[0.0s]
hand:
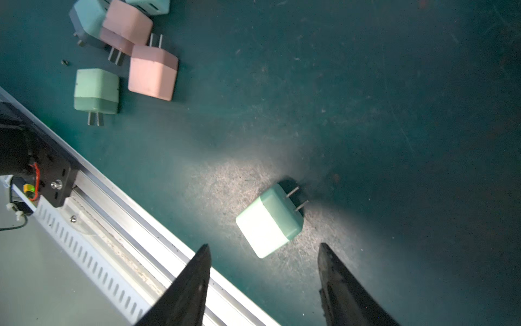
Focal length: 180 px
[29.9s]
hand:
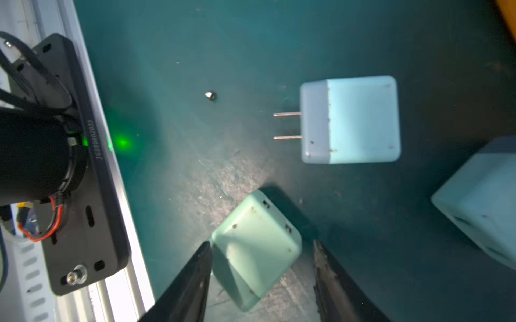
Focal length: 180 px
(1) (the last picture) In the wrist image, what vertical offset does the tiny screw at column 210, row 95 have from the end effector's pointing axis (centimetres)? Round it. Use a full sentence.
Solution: For the arm to point straight at the tiny screw at column 210, row 95, its up/down shift in the gripper's own frame is 6 cm up.
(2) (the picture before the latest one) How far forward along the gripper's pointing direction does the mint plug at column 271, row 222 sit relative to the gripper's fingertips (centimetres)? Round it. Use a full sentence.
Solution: The mint plug at column 271, row 222 lies ahead of the gripper tips, along the gripper axis, by 5 cm.
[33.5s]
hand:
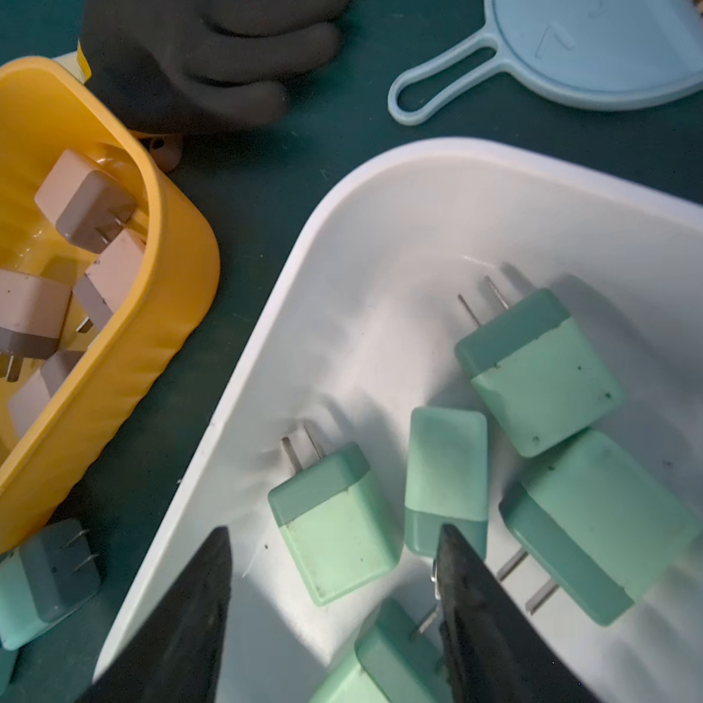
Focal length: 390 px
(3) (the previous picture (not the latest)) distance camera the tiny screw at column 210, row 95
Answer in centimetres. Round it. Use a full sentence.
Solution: The tiny screw at column 210, row 95 is at a depth of 13 cm.
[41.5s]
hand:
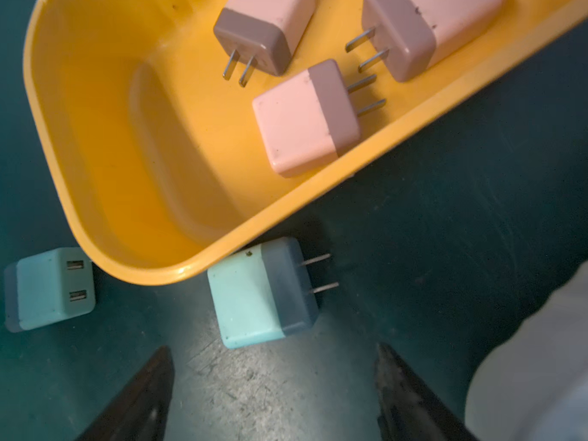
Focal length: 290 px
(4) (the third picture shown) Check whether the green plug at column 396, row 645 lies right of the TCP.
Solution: yes
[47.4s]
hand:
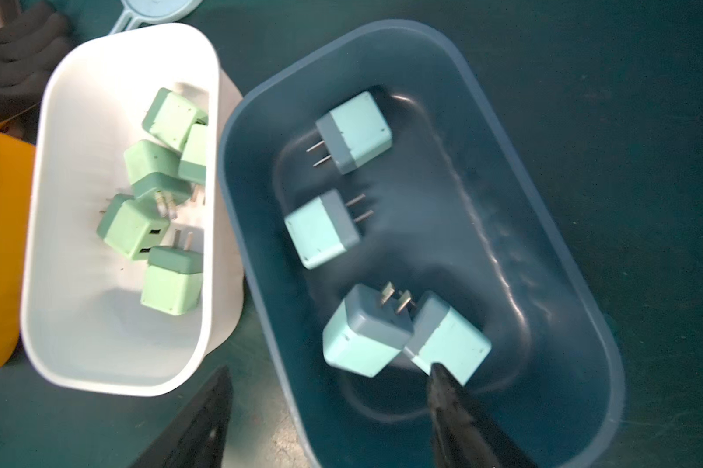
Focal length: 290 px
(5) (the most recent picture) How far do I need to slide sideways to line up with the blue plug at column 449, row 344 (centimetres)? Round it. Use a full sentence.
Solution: In the left-right direction, the blue plug at column 449, row 344 is displaced from the claw by 8 cm right.
